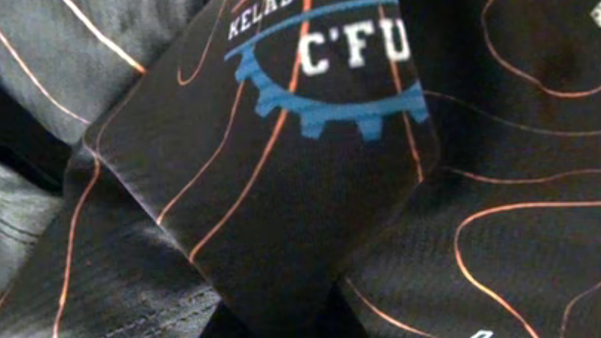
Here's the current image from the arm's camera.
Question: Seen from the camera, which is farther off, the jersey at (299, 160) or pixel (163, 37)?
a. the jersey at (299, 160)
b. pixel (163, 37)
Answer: b

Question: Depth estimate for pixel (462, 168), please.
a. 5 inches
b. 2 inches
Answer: a

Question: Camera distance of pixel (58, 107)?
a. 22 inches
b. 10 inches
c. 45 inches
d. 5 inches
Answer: d

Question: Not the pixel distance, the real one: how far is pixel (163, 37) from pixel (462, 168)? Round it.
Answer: 3 inches

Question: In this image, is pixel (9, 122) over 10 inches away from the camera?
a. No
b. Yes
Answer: a

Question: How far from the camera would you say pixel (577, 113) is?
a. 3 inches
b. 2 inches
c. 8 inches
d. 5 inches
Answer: d

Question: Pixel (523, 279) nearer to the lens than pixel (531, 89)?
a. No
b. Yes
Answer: a

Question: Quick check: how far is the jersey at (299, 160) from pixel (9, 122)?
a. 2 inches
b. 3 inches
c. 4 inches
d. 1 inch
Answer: c

